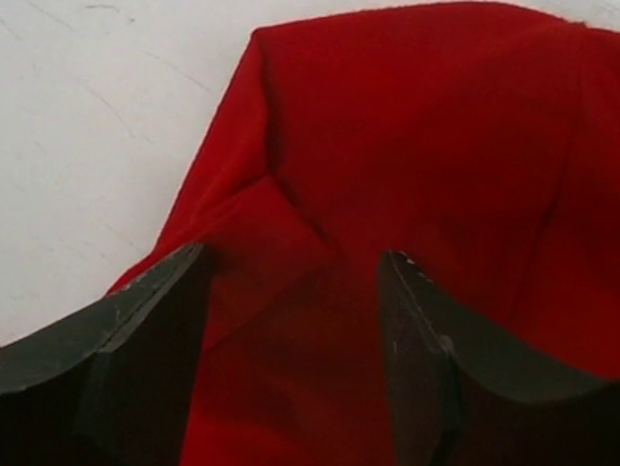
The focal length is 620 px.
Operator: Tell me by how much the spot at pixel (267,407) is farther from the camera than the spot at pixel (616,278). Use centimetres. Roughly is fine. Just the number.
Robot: 4
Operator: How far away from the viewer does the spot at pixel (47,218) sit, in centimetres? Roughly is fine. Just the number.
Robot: 19
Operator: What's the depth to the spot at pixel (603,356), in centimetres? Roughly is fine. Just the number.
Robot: 14
